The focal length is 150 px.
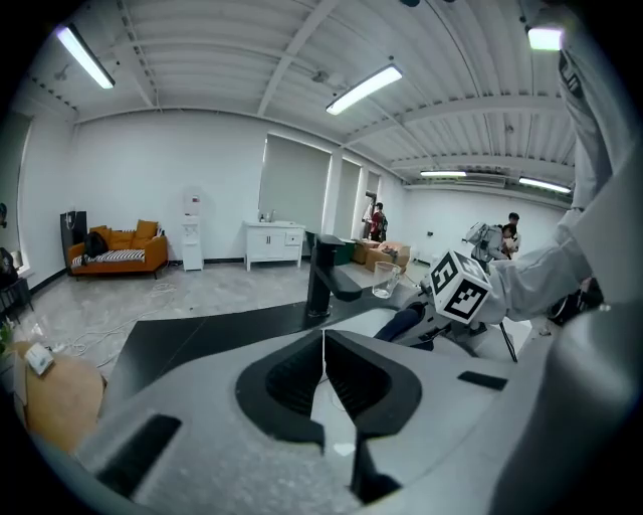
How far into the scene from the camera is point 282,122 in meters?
2.070

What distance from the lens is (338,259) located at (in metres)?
3.176

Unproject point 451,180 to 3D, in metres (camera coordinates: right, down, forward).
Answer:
(3.681, -2.145, 3.213)

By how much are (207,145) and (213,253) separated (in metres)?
1.839

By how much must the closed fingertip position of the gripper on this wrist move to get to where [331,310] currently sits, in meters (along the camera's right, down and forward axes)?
(0.015, 0.074, 0.235)

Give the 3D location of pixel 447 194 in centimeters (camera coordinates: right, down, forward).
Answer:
(374.9, -183.6, 353.1)

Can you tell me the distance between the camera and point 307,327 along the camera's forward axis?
0.913ft

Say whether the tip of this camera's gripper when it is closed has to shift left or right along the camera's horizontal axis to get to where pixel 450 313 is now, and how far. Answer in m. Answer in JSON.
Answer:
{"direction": "right", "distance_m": 0.173}

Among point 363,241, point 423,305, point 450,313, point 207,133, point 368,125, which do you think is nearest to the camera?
point 450,313

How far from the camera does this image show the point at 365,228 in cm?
425.1

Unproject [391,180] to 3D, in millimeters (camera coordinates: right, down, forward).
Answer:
(2175, -2358, 4163)

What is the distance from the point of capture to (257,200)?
8.268 feet

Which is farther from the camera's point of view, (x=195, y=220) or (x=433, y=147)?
(x=433, y=147)

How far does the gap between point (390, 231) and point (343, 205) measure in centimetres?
207.7

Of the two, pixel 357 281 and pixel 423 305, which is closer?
pixel 423 305

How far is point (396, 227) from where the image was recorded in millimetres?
4832

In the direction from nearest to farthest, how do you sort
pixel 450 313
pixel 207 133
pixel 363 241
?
pixel 450 313, pixel 207 133, pixel 363 241

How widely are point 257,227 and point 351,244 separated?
2014mm

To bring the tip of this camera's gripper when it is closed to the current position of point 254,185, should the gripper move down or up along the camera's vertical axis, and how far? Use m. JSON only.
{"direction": "up", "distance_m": 1.311}

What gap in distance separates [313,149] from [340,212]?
1584 mm

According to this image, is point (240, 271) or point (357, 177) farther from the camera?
point (357, 177)

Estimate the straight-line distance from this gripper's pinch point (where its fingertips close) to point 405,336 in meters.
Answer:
0.203

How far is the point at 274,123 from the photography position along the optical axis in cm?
219.9

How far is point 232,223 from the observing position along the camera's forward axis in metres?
2.376

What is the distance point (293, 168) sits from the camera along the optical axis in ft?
8.969

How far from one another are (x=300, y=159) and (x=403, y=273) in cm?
328.4

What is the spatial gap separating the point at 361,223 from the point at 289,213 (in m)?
2.093
